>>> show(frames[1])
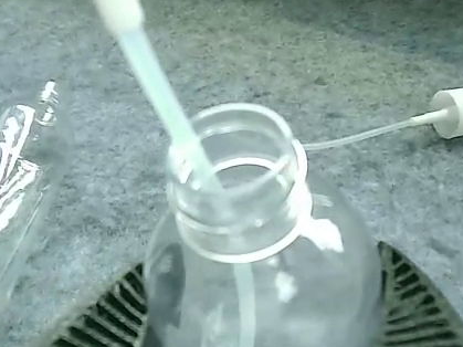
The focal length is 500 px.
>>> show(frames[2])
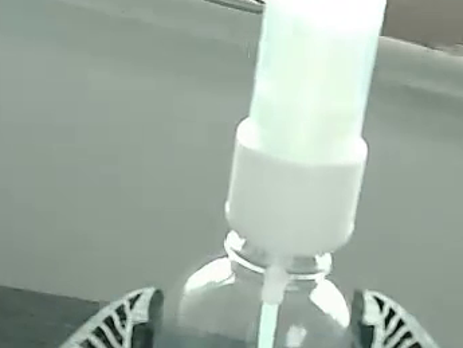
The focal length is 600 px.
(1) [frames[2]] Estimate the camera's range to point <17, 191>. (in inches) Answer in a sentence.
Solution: The depth is 19.6 inches.
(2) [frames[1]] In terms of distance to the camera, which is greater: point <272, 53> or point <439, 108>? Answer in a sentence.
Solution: My answer is point <272, 53>.
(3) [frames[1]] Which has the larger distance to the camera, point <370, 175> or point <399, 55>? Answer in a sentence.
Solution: Point <399, 55> is further away.
